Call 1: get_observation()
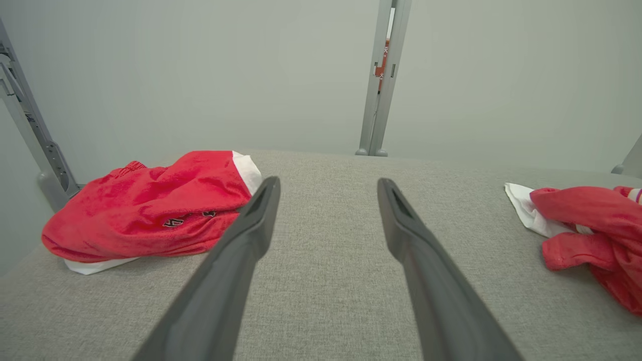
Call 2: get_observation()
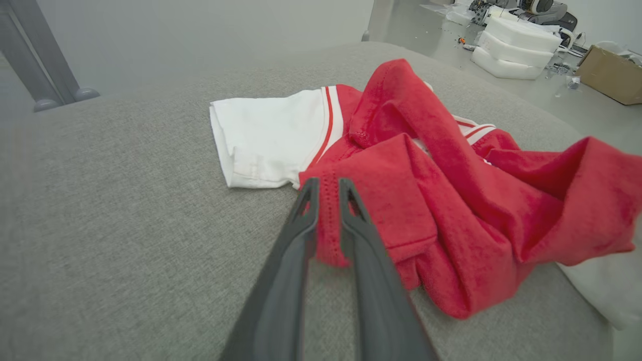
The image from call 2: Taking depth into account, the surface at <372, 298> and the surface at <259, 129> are 17.7 cm apart.
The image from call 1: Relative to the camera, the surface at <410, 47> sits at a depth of 64.2 cm.
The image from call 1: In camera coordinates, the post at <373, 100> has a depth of 70.9 cm.
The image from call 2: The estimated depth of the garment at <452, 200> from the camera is 13.2 cm.
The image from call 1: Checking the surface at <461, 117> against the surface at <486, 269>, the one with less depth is the surface at <486, 269>.
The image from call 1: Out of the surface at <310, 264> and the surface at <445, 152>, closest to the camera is the surface at <310, 264>.
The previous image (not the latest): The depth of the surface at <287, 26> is 61.1 cm.
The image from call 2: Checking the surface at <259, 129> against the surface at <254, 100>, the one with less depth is the surface at <259, 129>.
